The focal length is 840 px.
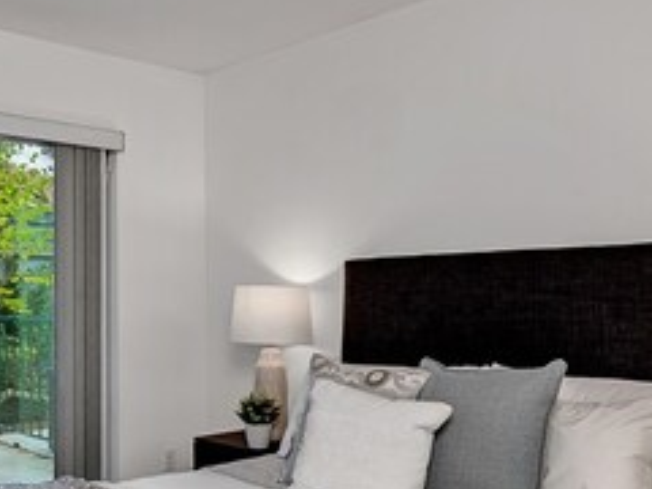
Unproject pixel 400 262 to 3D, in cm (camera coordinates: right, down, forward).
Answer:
(29, 8, 354)

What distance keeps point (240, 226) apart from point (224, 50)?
0.87m

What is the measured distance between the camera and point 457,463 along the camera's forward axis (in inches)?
93.6

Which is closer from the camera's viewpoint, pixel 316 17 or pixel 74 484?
pixel 74 484

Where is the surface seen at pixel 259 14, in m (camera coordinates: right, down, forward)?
(-0.31, -0.97, 3.72)

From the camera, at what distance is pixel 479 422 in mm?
2409

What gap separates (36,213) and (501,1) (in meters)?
2.26

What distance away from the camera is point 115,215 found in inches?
164

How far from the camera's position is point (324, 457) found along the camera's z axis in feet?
7.94

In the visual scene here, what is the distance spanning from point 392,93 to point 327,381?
1.51m

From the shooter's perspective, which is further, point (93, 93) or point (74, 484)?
point (93, 93)

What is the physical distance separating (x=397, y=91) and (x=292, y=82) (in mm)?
660

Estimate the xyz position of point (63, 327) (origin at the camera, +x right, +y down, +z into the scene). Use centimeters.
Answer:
(-129, 41, 395)

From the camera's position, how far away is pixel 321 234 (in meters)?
3.95

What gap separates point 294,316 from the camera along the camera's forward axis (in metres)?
3.76

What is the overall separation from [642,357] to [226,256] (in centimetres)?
221

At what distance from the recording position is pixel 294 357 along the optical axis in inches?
153

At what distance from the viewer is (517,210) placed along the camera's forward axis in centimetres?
330

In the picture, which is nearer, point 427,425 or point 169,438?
point 427,425

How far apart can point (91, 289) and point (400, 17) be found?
1.89 m

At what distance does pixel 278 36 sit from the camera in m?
4.03
